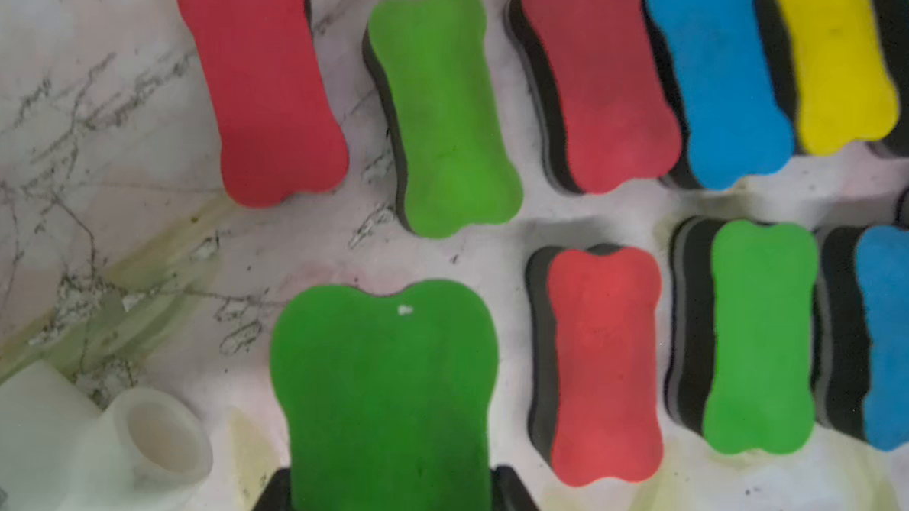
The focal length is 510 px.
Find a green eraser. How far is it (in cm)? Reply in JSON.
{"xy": [384, 395], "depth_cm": 8.3}
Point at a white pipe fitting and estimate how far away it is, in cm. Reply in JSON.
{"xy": [67, 490], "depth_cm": 13.2}
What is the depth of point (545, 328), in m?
0.168
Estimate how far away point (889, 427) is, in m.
0.173
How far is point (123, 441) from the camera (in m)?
0.136
